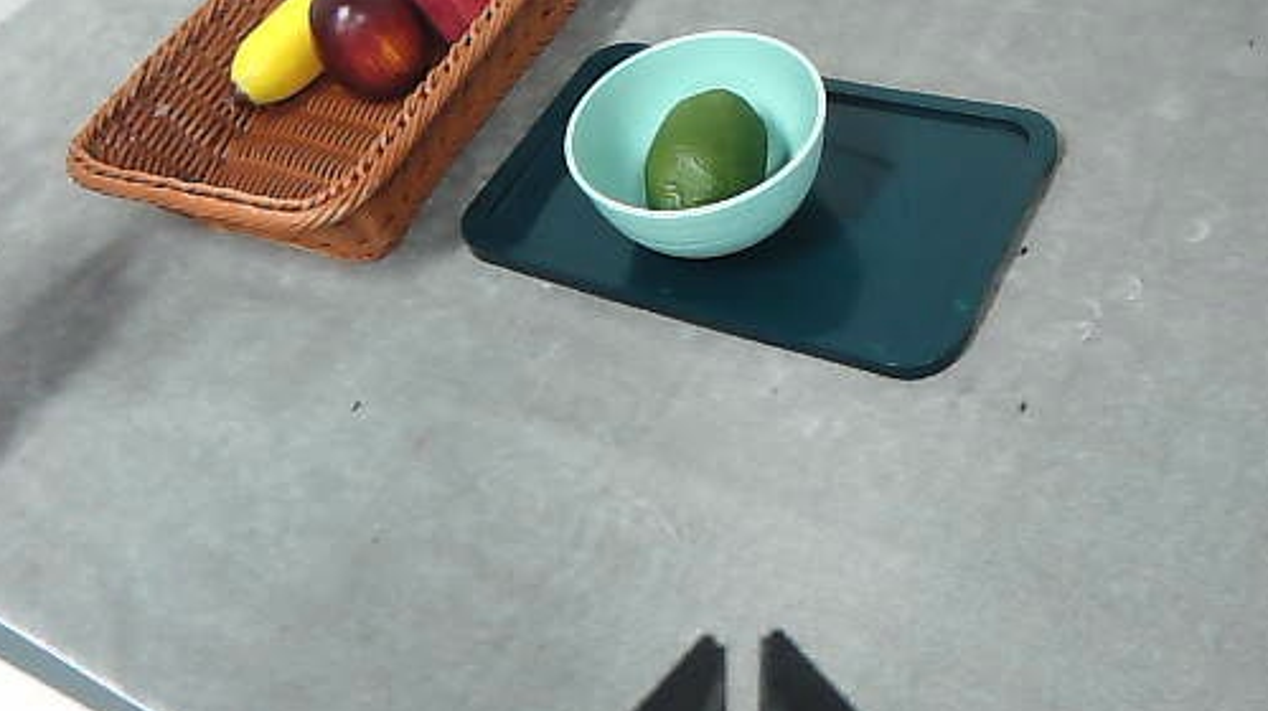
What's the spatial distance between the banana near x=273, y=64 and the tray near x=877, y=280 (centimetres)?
36.2 centimetres
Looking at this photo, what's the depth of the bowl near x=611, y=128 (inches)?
21.0 inches
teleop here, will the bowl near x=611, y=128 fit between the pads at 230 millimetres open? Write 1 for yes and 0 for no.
1
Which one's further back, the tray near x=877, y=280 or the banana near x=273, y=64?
the banana
